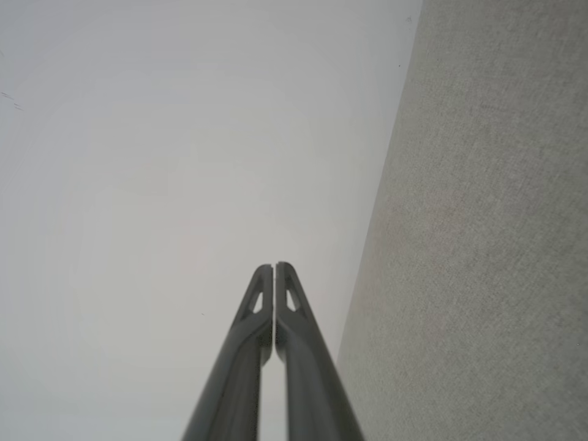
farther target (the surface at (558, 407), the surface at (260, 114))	surface at (260, 114)
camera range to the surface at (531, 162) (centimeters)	17
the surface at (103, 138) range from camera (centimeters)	45
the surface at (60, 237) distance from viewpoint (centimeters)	50
